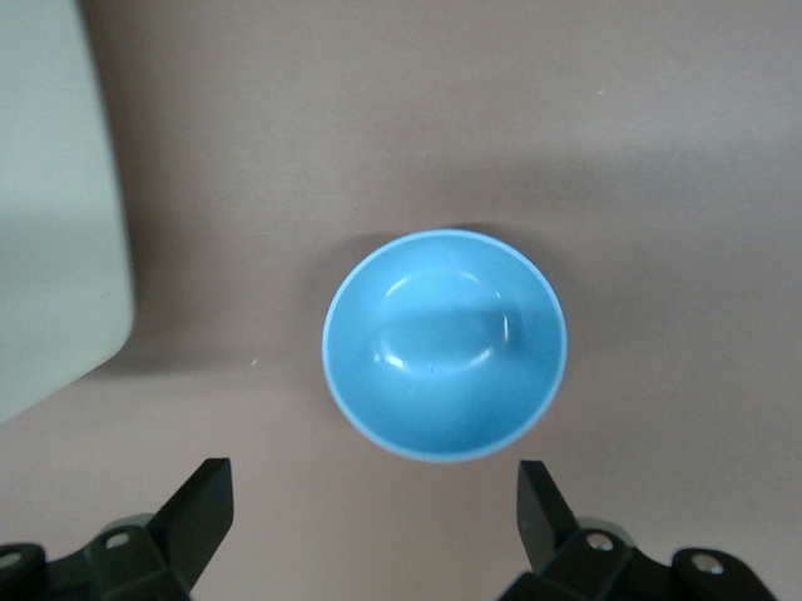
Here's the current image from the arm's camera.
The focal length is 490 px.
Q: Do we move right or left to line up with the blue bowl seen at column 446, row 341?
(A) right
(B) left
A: A
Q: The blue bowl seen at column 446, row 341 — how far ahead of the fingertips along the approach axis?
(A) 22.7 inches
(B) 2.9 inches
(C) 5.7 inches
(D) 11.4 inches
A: C
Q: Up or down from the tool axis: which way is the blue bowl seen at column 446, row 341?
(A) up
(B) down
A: A
